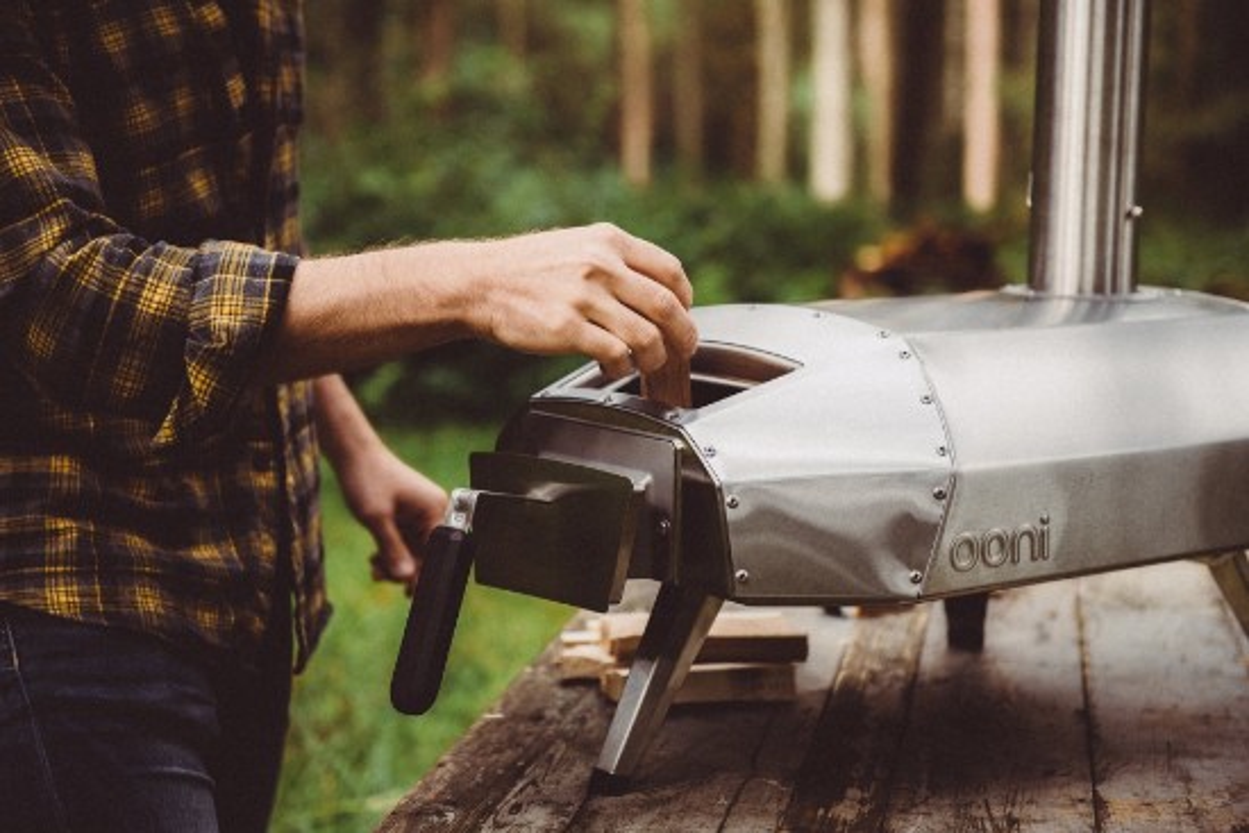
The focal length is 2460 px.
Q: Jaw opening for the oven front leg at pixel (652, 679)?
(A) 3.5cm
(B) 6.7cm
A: (A)
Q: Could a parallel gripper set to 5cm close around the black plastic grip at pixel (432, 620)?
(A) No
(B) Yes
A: (B)
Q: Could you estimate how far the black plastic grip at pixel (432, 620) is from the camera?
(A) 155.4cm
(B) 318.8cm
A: (A)
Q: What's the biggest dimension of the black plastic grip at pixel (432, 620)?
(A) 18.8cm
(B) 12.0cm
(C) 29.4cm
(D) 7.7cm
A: (B)
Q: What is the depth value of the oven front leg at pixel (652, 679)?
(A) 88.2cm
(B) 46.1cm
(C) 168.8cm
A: (C)
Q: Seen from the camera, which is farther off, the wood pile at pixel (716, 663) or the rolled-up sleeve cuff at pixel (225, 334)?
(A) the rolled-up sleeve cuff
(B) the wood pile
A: (B)
